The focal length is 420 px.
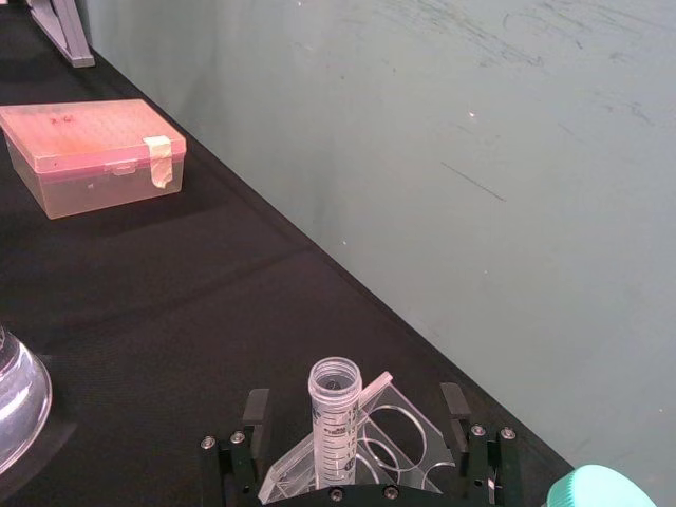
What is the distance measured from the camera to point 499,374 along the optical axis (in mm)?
719

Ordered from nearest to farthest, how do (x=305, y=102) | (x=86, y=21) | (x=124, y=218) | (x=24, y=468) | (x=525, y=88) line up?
(x=24, y=468)
(x=124, y=218)
(x=525, y=88)
(x=305, y=102)
(x=86, y=21)

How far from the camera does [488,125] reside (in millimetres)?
586

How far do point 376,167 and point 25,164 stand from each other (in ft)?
1.78

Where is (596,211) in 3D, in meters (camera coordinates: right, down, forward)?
(0.333, -0.055, 0.530)

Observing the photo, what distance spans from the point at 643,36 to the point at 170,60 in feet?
3.38

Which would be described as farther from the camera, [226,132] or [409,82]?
[226,132]

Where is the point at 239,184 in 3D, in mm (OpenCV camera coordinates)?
(-99, -71, 423)

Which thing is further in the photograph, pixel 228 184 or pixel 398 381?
pixel 228 184

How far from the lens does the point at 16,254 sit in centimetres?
28.9

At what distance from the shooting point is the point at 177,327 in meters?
0.28

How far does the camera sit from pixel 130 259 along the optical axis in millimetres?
313

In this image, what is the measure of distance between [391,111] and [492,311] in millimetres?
370

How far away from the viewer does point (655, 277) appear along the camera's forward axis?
51.0cm

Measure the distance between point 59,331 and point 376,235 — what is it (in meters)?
0.61

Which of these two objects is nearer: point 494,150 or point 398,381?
point 398,381

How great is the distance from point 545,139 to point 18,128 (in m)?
0.56

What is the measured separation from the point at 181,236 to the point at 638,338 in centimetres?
58.1

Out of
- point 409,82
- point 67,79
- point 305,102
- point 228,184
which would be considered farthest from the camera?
point 305,102

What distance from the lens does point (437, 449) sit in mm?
191

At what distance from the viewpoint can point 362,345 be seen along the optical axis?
1.021ft

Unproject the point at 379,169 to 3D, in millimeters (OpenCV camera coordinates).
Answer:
(77, -151, 741)

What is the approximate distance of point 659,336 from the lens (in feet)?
1.73
